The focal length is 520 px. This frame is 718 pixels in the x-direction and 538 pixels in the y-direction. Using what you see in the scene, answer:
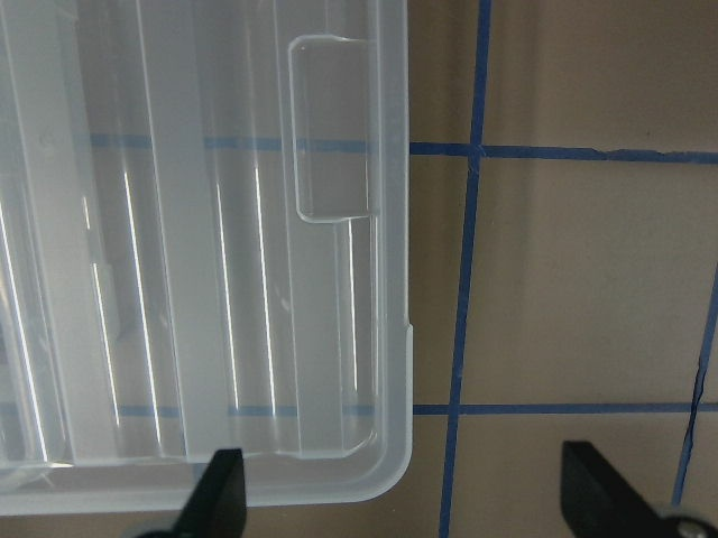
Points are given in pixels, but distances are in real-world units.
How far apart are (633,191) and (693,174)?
0.06 meters

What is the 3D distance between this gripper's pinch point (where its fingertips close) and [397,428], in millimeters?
193

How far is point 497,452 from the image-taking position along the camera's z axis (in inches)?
19.81

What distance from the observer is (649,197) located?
45.3 centimetres

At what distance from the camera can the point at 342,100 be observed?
0.42m

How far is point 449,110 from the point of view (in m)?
0.43

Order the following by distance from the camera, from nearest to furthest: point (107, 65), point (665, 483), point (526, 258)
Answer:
point (107, 65) → point (526, 258) → point (665, 483)

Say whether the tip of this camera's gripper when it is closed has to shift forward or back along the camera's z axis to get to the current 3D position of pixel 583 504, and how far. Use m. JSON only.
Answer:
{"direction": "back", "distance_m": 0.027}

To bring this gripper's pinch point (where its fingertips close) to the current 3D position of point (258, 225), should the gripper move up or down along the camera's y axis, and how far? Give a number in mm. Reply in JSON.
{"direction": "up", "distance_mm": 94}

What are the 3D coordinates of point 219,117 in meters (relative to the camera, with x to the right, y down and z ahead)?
(-0.118, -0.119, 0.417)

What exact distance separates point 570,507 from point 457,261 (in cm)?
32.5

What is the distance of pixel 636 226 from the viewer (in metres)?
0.46

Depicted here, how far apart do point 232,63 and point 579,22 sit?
0.28 m

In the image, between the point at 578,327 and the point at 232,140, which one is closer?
the point at 232,140

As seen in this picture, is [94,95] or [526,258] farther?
[526,258]

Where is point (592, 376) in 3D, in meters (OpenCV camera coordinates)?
(0.215, 0.105, 0.490)

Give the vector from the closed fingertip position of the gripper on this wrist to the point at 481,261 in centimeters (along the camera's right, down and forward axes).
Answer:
(9.2, -6.3, 29.9)

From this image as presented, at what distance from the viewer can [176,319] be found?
17.87 inches

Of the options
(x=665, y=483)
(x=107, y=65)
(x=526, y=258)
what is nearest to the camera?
(x=107, y=65)

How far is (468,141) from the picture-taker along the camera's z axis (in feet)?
1.42

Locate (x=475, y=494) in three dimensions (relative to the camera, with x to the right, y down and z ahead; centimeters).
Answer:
(10.8, 22.7, 51.3)

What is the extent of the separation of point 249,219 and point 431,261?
0.16m

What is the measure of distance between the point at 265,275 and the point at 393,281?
164mm

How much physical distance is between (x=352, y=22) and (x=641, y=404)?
17.21 inches

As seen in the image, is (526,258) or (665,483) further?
(665,483)

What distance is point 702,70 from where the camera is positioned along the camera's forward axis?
0.43 metres

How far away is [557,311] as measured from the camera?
1.551 feet
